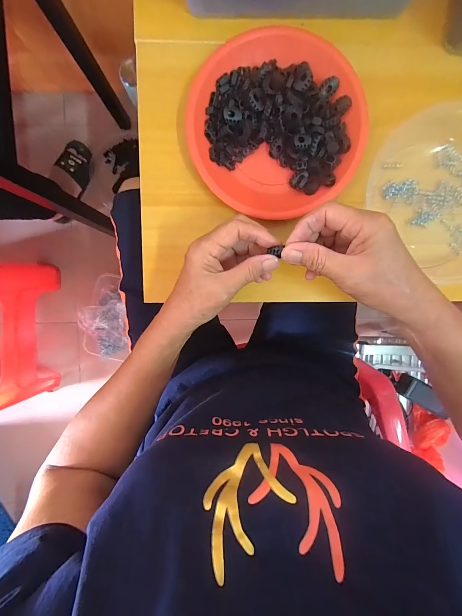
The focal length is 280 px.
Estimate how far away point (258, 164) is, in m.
0.30
